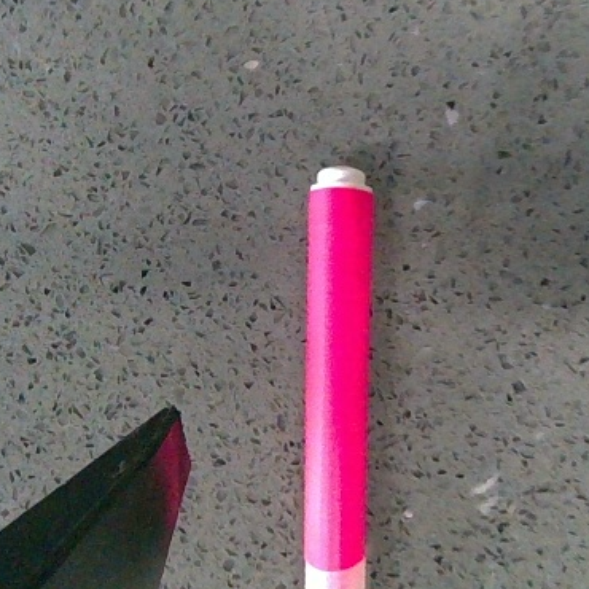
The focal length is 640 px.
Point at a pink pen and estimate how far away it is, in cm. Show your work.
Location: (341, 204)
Edge pixels: (306, 414), (367, 415)
Size in the image = sqrt((367 - 306)^2 + (415 - 414)^2) = 61 px
True size ≈ 1.4 cm
Distance from the camera = focal length * true size / size in the image = 640 * 1.4 / 61 = 14.7 cm
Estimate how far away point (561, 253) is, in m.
0.156
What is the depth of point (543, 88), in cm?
15.7
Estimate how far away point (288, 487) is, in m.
0.163
